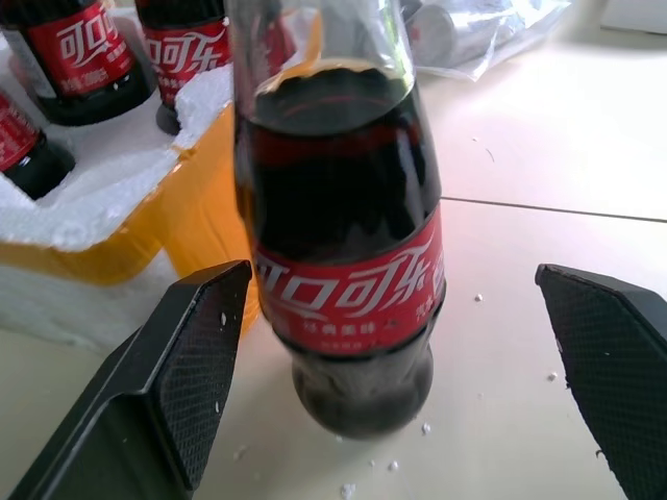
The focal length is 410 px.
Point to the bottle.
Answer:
(344, 228)

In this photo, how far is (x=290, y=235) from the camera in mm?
81

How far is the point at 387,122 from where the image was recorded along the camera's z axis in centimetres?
7.2

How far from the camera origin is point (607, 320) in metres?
0.074

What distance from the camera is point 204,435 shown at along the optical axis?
0.069m

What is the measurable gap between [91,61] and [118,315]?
13.9cm

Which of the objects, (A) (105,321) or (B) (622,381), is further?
(A) (105,321)

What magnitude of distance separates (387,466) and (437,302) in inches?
2.77

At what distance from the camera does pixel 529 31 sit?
0.303 m

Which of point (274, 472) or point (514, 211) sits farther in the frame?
point (514, 211)

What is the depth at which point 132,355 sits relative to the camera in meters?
0.061

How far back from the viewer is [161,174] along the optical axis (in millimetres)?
110

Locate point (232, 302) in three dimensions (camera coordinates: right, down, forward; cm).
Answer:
(-2.0, 1.1, 8.6)

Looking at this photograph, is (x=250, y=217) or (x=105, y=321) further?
(x=105, y=321)

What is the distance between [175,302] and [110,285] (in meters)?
0.050

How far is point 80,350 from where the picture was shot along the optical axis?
18.0 cm

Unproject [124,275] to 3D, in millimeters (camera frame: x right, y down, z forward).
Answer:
(-54, 7, 108)

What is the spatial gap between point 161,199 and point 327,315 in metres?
0.055
